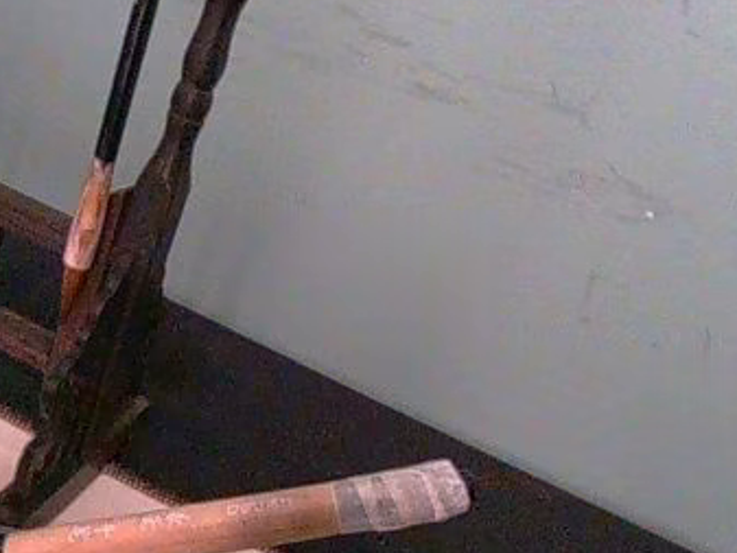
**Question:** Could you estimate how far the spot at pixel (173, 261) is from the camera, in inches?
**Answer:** 19.3 inches

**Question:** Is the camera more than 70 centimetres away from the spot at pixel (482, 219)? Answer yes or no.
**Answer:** No

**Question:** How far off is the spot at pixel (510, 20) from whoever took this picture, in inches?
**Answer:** 15.9 inches

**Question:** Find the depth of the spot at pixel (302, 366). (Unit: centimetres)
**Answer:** 48.0 centimetres

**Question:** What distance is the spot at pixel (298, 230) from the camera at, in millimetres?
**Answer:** 464 millimetres

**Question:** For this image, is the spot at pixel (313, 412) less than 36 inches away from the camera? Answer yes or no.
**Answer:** Yes

